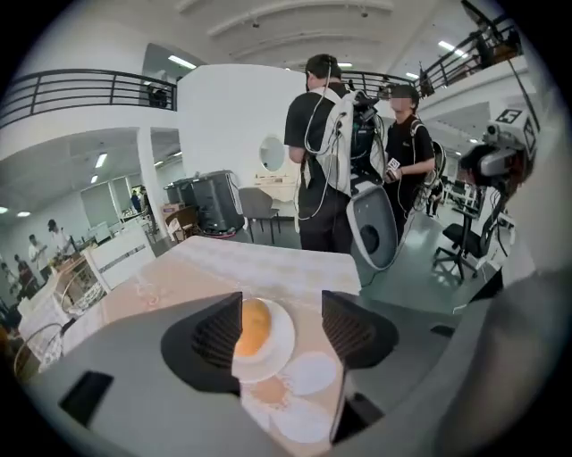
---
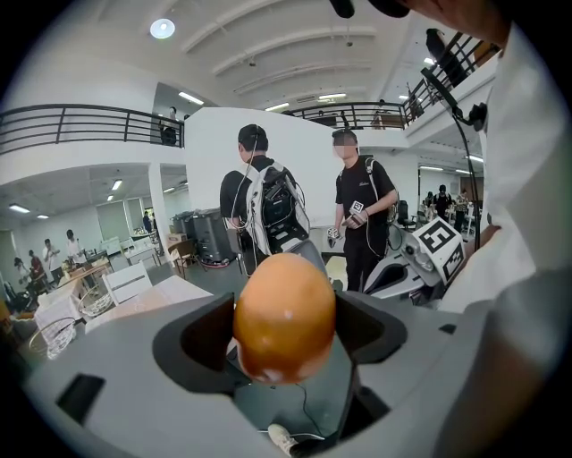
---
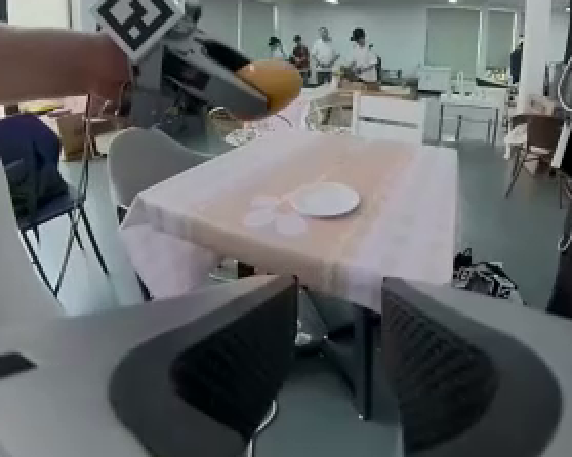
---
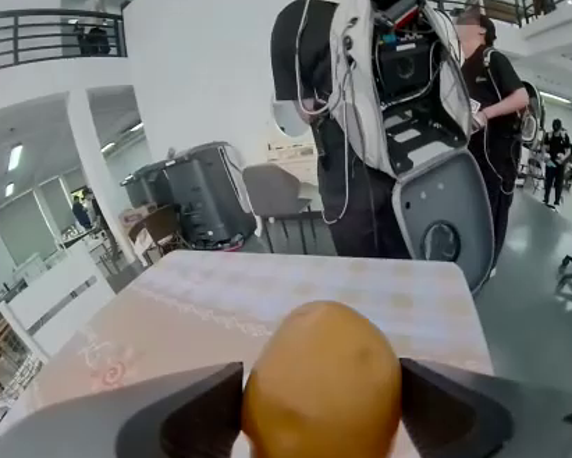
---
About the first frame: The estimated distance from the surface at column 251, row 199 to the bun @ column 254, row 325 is 1.49 m.
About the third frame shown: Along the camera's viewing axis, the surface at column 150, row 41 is 0.24 m out.
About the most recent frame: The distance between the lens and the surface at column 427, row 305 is 0.21 m.
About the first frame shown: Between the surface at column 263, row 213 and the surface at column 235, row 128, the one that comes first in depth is the surface at column 263, row 213.
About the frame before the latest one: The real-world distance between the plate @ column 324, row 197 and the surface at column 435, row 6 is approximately 5.96 m.
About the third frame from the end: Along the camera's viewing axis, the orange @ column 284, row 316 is 0.07 m out.
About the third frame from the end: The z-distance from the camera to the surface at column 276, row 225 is 0.76 m.
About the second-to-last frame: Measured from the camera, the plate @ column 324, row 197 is 0.70 m away.
